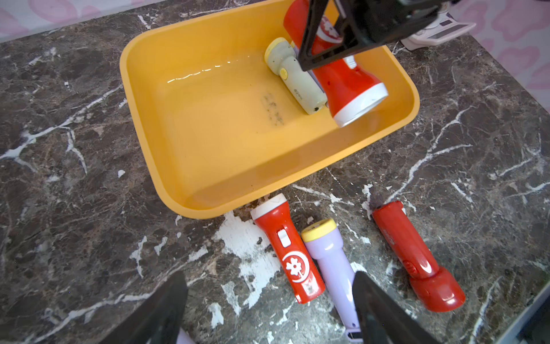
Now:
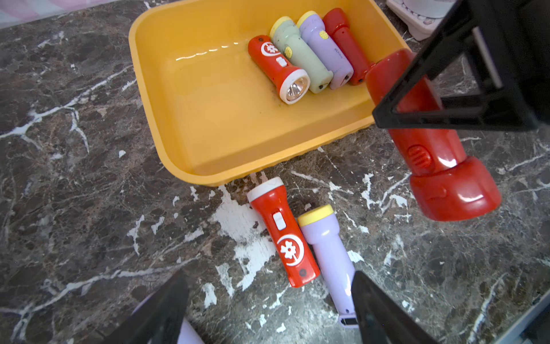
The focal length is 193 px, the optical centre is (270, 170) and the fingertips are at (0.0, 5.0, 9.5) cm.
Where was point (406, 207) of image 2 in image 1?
[405, 216]
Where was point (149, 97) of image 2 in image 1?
[142, 123]
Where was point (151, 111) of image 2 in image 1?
[145, 138]
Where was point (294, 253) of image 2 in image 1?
[299, 269]
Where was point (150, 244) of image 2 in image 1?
[153, 266]
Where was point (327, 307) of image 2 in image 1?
[333, 320]
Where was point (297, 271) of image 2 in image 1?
[303, 288]
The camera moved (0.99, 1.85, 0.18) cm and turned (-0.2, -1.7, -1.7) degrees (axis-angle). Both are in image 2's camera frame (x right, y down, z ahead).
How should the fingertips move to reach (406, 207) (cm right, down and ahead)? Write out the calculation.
In image 1: (405, 216)
Lens distortion: small
With the camera's turn undone = (405, 216) rotated by (0.2, 1.7, 1.7) degrees = (412, 220)
Shift in y = 220 - 207 = 13 px
Pixels from centre = 220 - 170 = 50 px
Depth = (focal length * move down - pixels from centre * move ahead) / shift = (193 * 1.85 - 50 * 0.18) / 13 = (357.05 - 9) / 13 = 348.05 / 13 = 26.8 cm
Right of the camera: about 19.1 cm
Down from the camera: about 4.8 cm
Offset = (right, down, depth) - fingertips = (19.1, 4.8, 26.8) - (0.0, 5.0, 9.5) = (19.1, -0.2, 17.3) cm
Is that point where the fingertips would close? no
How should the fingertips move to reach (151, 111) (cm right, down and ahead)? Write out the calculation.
In image 1: (145, 138)
Lens distortion: small, but non-square pixels can throw off triangulation
Depth by eye: about 21.0 cm
Right of the camera: about -12.9 cm
Down from the camera: about -6.1 cm
Offset = (right, down, depth) - fingertips = (-12.9, -6.1, 21.0) - (0.0, 5.0, 9.5) = (-12.9, -11.1, 11.5) cm
Is that point where the fingertips would close? no
